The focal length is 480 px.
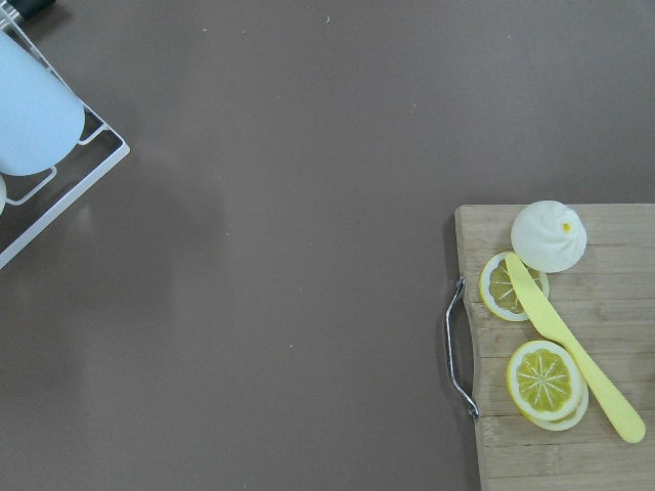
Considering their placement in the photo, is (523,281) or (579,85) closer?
(523,281)

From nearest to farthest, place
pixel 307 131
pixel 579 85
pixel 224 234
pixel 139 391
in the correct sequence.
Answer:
1. pixel 139 391
2. pixel 224 234
3. pixel 307 131
4. pixel 579 85

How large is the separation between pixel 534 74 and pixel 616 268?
0.657 ft

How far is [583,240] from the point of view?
37.5cm

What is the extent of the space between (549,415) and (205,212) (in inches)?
12.51

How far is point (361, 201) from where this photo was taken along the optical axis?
0.420m

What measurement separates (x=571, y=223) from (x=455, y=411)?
0.174m

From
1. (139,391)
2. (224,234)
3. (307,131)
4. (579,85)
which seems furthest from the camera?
(579,85)

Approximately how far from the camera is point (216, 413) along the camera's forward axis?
1.213 ft

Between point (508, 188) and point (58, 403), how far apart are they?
0.414 metres

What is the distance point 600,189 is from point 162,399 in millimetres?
422

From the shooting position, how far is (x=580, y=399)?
1.199ft

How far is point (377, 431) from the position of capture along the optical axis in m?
0.374

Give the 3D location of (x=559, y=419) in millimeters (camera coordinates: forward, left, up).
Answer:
(363, -177, -131)

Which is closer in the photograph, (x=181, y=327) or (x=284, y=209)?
(x=181, y=327)

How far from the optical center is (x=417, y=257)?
16.17 inches

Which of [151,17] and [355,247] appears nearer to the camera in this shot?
[355,247]

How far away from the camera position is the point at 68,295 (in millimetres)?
385

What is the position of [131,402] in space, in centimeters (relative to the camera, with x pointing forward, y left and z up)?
(36.8, 15.2, -11.9)

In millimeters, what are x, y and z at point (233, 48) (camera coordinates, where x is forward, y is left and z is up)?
(449, 89, 189)

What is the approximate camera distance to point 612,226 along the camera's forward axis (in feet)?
1.375

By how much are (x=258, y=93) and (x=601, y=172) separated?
326 millimetres

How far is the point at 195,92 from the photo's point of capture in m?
0.435
